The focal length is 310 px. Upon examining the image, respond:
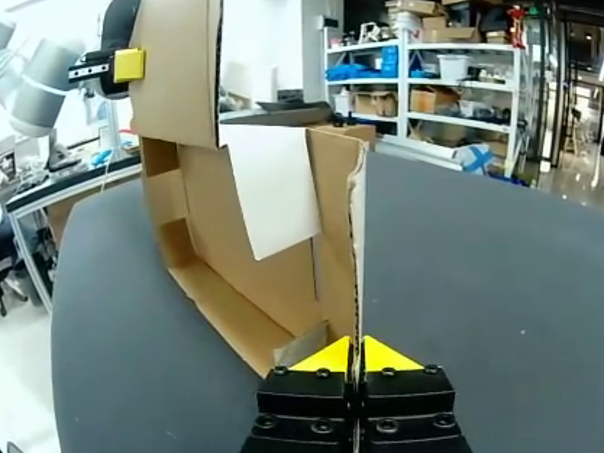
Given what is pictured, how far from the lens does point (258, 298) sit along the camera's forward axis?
226 millimetres

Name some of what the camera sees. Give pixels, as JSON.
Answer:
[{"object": "box panels", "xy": [193, 25]}]

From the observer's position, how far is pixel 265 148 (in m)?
0.117

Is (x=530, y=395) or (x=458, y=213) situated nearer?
(x=530, y=395)

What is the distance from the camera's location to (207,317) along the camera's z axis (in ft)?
0.739

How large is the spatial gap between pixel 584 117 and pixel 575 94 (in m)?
0.637

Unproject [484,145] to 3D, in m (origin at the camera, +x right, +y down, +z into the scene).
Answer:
(1.498, -0.685, 2.146)

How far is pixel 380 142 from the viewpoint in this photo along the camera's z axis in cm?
292.9

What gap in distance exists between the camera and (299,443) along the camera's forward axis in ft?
0.204

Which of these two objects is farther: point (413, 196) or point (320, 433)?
point (413, 196)

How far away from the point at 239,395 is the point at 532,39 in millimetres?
3076

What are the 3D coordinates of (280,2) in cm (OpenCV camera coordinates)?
(-39.8, -278.9, 307.2)

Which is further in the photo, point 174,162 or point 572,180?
point 572,180

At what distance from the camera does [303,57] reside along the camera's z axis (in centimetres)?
327.1

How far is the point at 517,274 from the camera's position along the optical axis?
233 mm

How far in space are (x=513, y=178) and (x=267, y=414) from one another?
2782 millimetres

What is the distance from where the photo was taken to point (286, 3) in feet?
10.185

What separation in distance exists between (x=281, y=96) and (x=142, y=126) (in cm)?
351.0
